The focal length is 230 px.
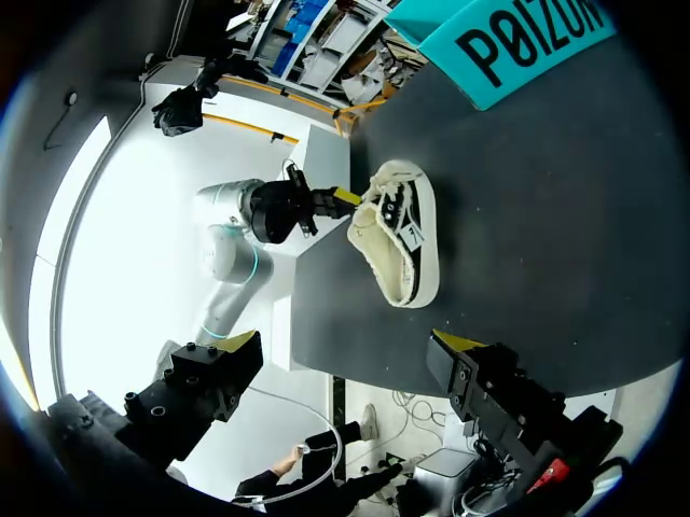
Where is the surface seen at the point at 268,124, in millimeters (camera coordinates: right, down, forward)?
(-720, -1227, 1781)

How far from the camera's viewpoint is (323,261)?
2.141ft

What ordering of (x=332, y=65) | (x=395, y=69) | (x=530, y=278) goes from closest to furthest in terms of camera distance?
(x=530, y=278)
(x=395, y=69)
(x=332, y=65)

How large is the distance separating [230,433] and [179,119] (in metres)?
2.21

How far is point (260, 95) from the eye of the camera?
1718 mm

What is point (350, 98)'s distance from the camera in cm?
212.3

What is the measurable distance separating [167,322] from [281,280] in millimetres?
932

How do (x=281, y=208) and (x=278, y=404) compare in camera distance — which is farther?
(x=278, y=404)

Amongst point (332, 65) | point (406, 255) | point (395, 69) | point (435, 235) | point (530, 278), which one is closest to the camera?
point (530, 278)

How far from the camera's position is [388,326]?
1.240 feet

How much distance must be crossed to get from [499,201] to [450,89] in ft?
0.88

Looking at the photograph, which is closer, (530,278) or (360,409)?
(530,278)

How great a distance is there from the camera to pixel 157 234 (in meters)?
1.22

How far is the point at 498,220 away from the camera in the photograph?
23.9cm

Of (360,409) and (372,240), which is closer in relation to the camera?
(372,240)

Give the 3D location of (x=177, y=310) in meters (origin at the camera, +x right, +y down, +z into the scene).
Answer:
(-1.150, 0.372, 1.207)

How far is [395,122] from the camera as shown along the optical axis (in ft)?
1.54

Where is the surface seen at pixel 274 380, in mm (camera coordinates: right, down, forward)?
(-534, 925, 1450)

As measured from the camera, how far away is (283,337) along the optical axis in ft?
4.28

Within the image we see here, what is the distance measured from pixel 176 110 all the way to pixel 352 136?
1.27 m

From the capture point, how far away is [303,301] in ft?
2.41

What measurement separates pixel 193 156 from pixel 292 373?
1.90 m

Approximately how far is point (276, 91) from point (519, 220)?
2138 mm
